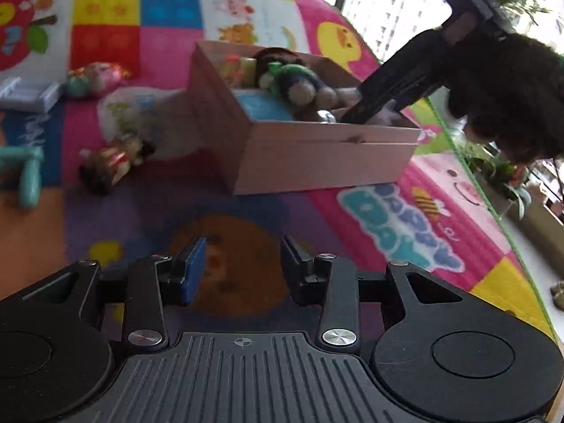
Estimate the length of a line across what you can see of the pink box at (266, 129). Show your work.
True size: about 23.0 cm
Edges: (188, 92), (377, 183)
Apparent size = sqrt((377 - 188)^2 + (183 - 92)^2) = 210 px
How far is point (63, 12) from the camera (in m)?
0.38
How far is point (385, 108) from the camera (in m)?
0.32
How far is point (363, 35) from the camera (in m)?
2.54
